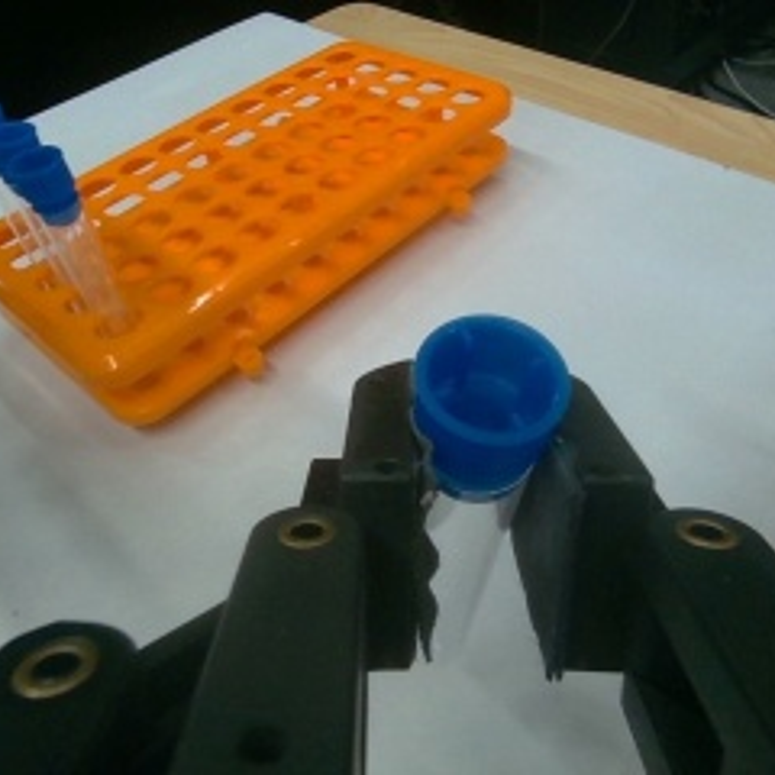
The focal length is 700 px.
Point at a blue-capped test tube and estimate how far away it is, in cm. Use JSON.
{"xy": [37, 172], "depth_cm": 20.1}
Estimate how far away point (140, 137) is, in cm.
45.0
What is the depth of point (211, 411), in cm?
28.5
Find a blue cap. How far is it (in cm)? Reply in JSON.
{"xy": [489, 376], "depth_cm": 8.7}
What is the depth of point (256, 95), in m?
0.365
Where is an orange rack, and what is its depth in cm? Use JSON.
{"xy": [266, 198], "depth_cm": 29.9}
